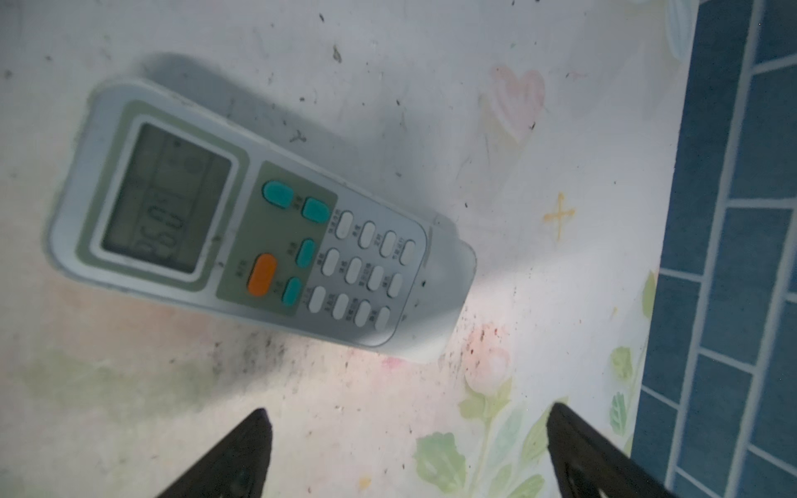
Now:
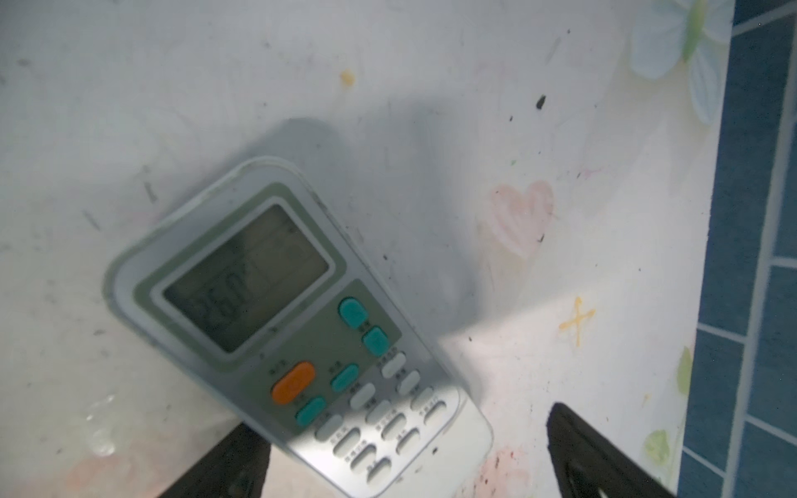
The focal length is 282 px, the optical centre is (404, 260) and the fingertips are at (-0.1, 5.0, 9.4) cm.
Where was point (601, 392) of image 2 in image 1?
[576, 293]
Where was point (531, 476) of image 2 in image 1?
[511, 358]
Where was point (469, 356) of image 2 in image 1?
[464, 222]
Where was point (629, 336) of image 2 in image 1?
[603, 245]
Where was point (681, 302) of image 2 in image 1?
[648, 226]
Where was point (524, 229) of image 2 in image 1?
[518, 113]
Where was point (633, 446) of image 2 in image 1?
[601, 357]
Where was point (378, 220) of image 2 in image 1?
[395, 66]
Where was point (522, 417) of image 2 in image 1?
[507, 297]
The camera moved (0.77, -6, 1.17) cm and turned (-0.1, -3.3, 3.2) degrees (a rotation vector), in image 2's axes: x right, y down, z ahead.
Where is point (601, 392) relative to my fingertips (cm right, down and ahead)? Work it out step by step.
Match in image 1: (576, 293)
Lens distortion: small
Without the rotation = (576, 293) rotated by (0.1, 3.3, -3.2) degrees = (601, 283)
Shift in y = 283 - 392 = -109 px
Pixels from centre = 283 - 260 = 23 px
Depth = (focal length * move down - pixels from centre * move ahead) / shift = (282 * (-6) - 23 * 1.17) / (-109) = (-1692 - 26.91) / (-109) = -1718.91 / (-109) = 15.8 cm
Right of the camera ≈ 11.0 cm
Down from the camera ≈ 6.9 cm
From the fingertips = (right, down, depth) - fingertips = (11.0, 6.9, 15.8) - (-0.1, 5.0, 9.4) = (11.1, 1.9, 6.4) cm
Between the fingers? no
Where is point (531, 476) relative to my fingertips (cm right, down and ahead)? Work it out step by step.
Match in image 1: (511, 358)
Lens distortion: small
Without the rotation = (511, 358) rotated by (0.1, 3.3, -3.2) degrees = (535, 353)
Shift in y = 353 - 476 = -123 px
Pixels from centre = 353 - 260 = 93 px
Depth = (focal length * move down - pixels from centre * move ahead) / shift = (282 * (-6) - 93 * 1.17) / (-123) = (-1692 - 108.81) / (-123) = -1800.81 / (-123) = 14.6 cm
Right of the camera ≈ 6.5 cm
Down from the camera ≈ 10.5 cm
From the fingertips = (right, down, depth) - fingertips = (6.5, 10.5, 14.6) - (-0.1, 5.0, 9.4) = (6.6, 5.5, 5.2) cm
Between the fingers? no
